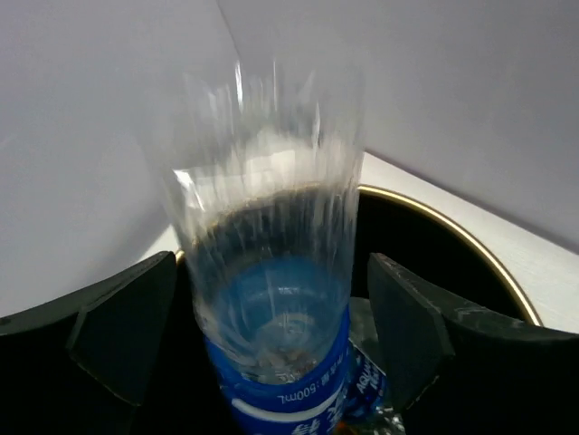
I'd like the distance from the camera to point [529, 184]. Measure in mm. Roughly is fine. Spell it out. three hundred eighty millimetres
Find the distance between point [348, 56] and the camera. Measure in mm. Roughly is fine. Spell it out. four hundred six millimetres
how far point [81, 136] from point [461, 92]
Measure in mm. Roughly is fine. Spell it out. four hundred thirty-six millimetres
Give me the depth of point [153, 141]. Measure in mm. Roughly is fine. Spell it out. five hundred eighteen millimetres
